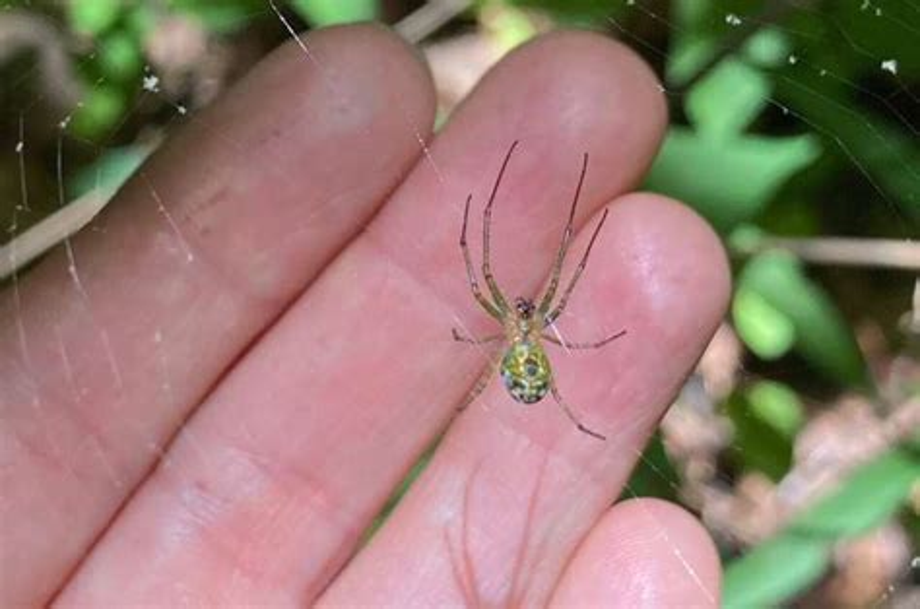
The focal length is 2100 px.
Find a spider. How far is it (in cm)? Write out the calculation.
Pixel: (526, 313)
Endpoints: (515, 142), (530, 402)
Size in the image = sqrt((530 - 515)**2 + (402 - 142)**2) = 260 px
Physical size ~ 2.5 cm
Distance from the camera = focal length * physical size / size in the image = 2100 * 2.5 / 260 = 20.2 cm
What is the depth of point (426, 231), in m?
0.202
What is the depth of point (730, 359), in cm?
21.9
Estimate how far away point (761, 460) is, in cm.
21.4
